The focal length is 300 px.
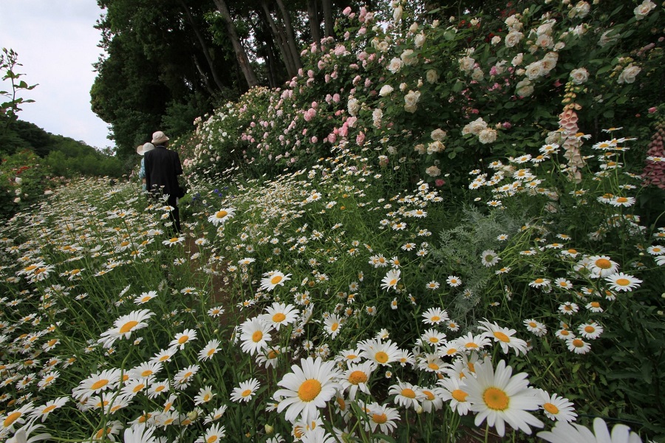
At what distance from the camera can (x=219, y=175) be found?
702 cm

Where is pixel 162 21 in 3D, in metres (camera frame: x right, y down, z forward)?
(-8.98, -10.58, 15.76)

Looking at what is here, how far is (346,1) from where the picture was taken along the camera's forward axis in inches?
501

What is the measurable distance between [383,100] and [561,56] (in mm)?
1487

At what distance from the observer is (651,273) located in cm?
147

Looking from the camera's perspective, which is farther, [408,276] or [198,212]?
[198,212]

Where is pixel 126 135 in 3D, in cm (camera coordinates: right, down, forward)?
(-1349, -564, 1952)

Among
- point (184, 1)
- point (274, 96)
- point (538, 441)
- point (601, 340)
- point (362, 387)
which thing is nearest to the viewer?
point (362, 387)

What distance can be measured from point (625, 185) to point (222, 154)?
6.94m

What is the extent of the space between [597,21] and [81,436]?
14.7 feet

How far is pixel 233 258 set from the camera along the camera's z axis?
2.62 m

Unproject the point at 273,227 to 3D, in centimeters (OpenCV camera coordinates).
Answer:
(-60, 6, 299)

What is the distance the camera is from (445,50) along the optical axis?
275 centimetres

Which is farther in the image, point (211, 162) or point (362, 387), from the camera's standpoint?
point (211, 162)

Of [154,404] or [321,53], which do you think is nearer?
[154,404]

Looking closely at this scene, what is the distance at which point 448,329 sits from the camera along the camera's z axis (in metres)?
1.60

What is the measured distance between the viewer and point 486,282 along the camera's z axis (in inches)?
60.6

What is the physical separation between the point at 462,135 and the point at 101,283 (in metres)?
3.28

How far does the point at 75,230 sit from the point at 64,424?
6.44 ft

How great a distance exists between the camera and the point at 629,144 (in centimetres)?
260

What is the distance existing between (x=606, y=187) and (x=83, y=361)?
3.13 metres

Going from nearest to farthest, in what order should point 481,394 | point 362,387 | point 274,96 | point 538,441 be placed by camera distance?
point 481,394 < point 362,387 < point 538,441 < point 274,96

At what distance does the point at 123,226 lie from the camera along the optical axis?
265cm
